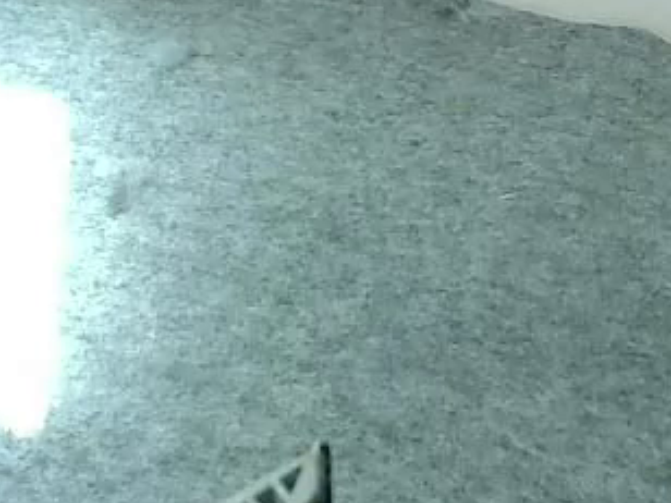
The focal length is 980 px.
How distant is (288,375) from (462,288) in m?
0.060

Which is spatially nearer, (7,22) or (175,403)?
(175,403)

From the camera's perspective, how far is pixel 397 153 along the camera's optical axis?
33.8cm

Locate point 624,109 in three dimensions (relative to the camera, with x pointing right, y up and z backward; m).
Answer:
(0.105, 0.052, -0.355)

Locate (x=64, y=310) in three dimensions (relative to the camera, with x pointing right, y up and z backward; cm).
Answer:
(-7.6, -1.7, -28.8)

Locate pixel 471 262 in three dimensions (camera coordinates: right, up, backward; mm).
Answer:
(42, -3, -300)

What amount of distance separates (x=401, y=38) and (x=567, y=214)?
0.374 ft

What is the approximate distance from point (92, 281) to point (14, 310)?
0.022 m

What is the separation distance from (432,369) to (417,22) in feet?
0.582

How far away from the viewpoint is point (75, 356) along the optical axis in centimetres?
27.6

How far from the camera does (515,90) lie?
0.364m

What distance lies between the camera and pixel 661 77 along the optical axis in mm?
370

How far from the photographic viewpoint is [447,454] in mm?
251

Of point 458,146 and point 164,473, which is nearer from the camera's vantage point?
point 164,473

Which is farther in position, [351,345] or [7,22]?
[7,22]

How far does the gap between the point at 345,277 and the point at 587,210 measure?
85 millimetres

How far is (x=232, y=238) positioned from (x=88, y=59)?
0.112m

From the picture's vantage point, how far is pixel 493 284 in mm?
293

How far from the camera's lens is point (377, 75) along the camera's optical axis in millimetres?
371

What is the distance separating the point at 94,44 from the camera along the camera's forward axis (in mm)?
386

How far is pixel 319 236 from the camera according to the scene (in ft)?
1.016
